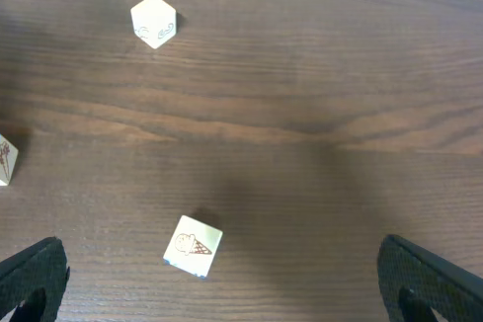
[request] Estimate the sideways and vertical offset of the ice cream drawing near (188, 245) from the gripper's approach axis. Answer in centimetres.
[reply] It's 1.9 centimetres left and 7.4 centimetres down in the gripper's frame.
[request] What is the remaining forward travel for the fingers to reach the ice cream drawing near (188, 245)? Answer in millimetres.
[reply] Something like 90 millimetres.
